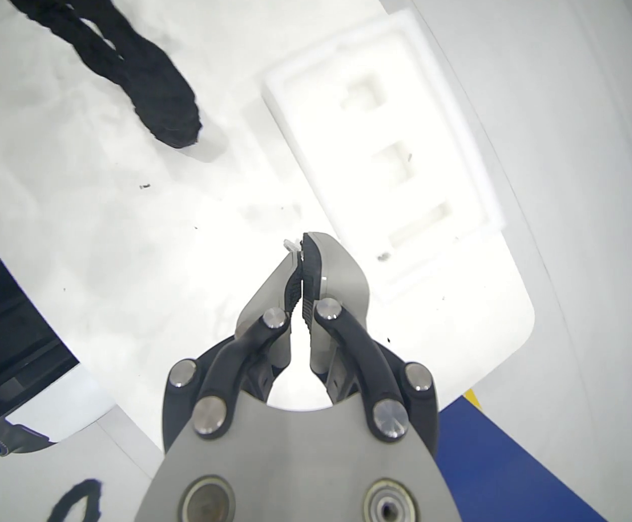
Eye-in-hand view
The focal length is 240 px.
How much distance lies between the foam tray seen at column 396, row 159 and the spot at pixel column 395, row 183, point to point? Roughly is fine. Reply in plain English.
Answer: 3 centimeters
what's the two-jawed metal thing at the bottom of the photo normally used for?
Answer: gripping and picking things up
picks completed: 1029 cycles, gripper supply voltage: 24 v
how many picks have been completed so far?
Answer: 1029 pick cycles have been completed.
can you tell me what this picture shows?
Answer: a robot gripper with its jaws nearly closed is over a bright white table, with a white tray with recesses on one side and a black, sleeve-like object on the other.
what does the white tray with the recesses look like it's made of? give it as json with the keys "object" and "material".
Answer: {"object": "white tray", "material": "foam or plastic"}
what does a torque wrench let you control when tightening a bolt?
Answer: how much torque is applied
